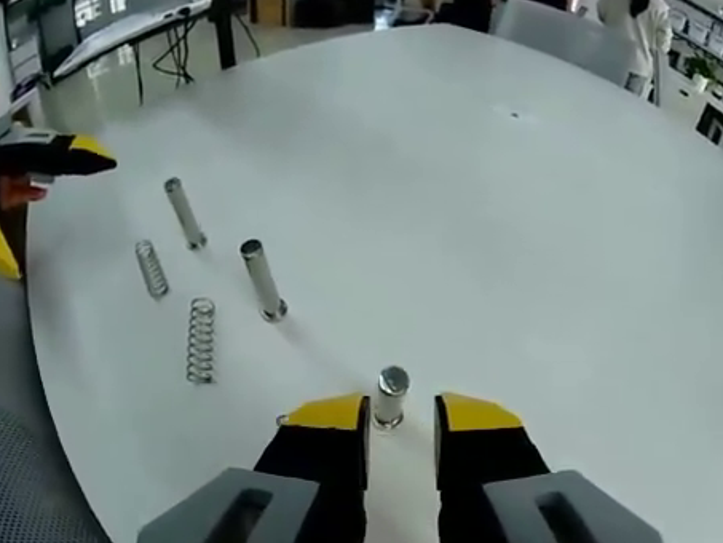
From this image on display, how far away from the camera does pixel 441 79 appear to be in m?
0.487

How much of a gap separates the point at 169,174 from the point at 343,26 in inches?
184.58

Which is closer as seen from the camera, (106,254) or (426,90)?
(106,254)

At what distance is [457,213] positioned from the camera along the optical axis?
26.4cm

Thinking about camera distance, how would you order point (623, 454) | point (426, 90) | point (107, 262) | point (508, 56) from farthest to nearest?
point (508, 56), point (426, 90), point (107, 262), point (623, 454)

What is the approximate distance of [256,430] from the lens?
15.9 centimetres

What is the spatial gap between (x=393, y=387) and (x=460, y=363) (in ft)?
0.249

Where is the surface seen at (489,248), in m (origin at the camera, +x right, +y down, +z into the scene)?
(0.095, -0.017, 0.240)

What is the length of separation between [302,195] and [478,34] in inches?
37.95

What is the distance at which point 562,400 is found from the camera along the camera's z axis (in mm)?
162

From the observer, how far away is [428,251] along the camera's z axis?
23.7 centimetres

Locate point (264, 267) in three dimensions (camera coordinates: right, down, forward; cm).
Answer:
(-5.1, -0.2, 17.1)

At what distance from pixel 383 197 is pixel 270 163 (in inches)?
4.81

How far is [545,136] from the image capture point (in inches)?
14.50

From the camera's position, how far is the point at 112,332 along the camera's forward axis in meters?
0.190

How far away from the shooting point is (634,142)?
0.396m

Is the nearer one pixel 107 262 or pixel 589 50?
pixel 107 262

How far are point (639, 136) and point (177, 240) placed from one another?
2.317 feet

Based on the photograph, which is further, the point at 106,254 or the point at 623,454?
the point at 106,254

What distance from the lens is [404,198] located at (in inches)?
10.83

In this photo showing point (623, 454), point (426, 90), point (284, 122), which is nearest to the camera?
point (623, 454)

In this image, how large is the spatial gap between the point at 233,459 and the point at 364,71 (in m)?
0.561

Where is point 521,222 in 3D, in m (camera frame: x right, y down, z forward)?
(0.133, -0.040, 0.258)
